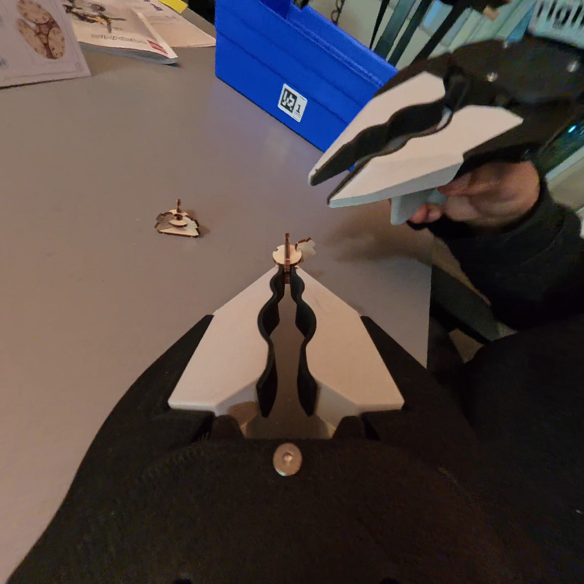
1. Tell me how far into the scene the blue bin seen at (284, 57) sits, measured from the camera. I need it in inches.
Approx. 12.4 inches.
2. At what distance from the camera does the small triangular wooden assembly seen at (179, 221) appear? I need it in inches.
Approx. 7.5 inches.
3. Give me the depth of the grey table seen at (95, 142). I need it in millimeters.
Approx. 216 millimeters.
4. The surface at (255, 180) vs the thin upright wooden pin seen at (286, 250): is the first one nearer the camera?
No.
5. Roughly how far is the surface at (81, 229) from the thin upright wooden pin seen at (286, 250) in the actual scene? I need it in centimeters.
Approx. 14.7 centimeters.
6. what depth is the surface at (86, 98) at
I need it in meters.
Approx. 0.241 meters.
